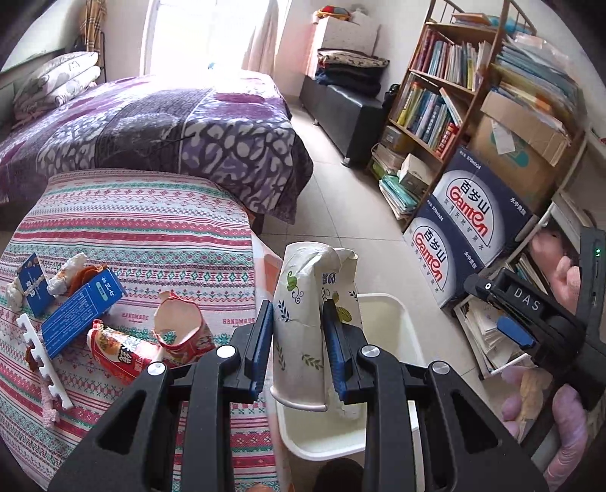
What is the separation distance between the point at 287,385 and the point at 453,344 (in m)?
0.797

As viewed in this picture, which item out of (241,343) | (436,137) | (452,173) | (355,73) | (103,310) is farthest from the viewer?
(355,73)

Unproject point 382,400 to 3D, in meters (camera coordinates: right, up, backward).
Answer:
(0.024, -0.042, -0.053)

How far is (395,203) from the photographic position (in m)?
0.949

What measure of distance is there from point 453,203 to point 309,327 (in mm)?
820

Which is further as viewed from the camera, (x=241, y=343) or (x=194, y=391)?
(x=241, y=343)

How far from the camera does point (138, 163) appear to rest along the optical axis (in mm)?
448

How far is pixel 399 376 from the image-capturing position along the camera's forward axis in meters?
0.062

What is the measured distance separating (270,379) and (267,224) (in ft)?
2.038

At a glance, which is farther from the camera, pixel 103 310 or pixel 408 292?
pixel 408 292

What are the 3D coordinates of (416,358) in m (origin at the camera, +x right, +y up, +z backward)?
(0.182, -0.167, -0.300)

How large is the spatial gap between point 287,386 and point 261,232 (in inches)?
27.42

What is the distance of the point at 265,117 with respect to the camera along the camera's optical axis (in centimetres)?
56.2

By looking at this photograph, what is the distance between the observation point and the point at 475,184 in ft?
1.903

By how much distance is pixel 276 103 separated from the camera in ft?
2.339

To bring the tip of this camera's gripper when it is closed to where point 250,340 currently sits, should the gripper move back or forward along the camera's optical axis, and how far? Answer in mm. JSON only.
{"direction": "back", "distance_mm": 43}

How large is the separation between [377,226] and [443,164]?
1.275 feet

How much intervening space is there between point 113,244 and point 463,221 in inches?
36.85

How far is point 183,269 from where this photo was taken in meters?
0.308

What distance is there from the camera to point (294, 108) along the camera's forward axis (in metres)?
2.011

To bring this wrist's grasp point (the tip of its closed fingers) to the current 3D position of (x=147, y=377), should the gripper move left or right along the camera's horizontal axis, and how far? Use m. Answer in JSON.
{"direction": "left", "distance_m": 0.049}

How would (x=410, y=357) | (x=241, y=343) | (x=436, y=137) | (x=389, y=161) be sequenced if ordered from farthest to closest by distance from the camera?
(x=389, y=161) → (x=436, y=137) → (x=410, y=357) → (x=241, y=343)

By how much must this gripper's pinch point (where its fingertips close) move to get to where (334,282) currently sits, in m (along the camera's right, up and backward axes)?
(0.021, 0.017, -0.001)

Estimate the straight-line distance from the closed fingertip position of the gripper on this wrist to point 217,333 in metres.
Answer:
0.179

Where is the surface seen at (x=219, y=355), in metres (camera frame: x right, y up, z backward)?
(-0.028, -0.037, -0.074)

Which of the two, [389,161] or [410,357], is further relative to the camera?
[389,161]

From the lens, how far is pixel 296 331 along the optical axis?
0.337 ft
